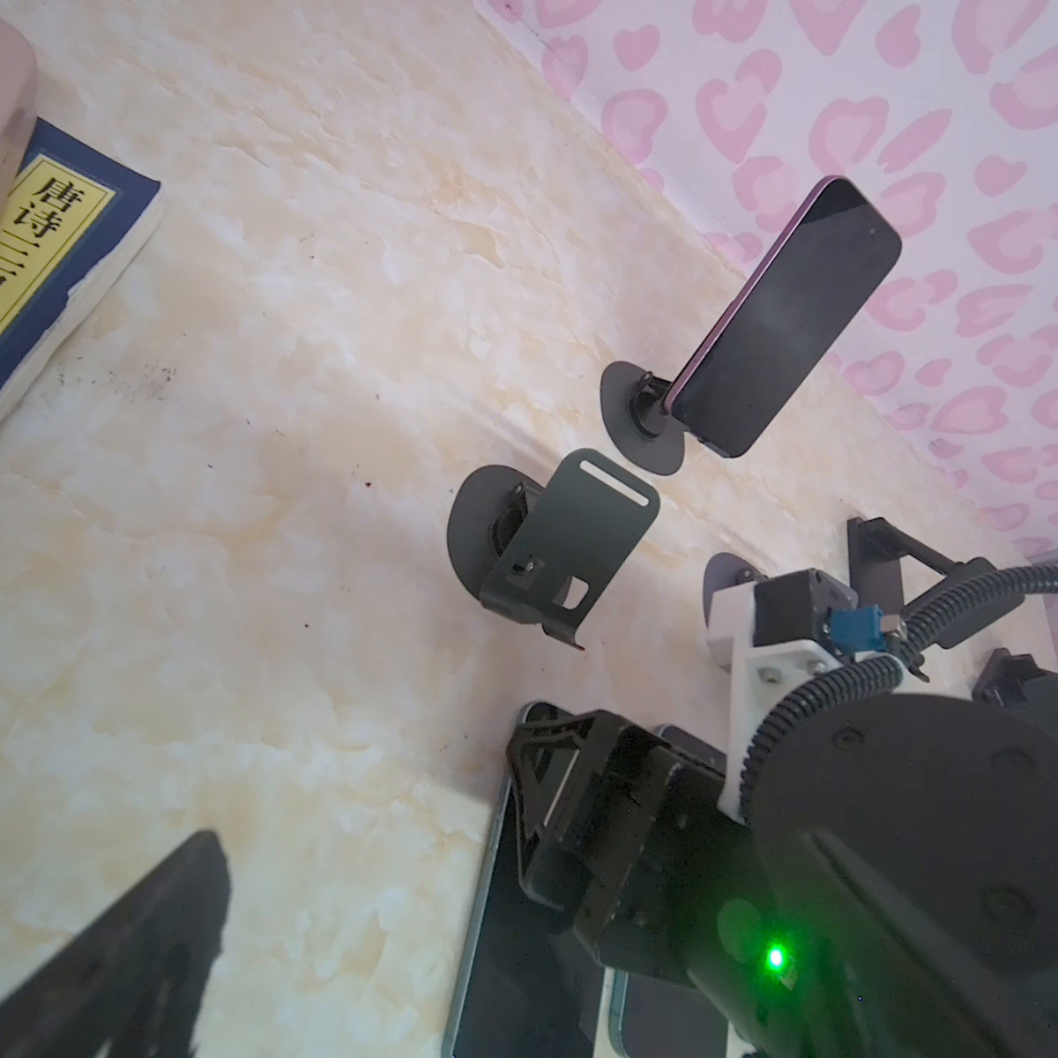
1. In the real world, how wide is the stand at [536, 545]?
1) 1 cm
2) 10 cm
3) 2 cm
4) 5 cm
2)
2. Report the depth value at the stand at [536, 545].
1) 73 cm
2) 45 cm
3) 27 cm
3)
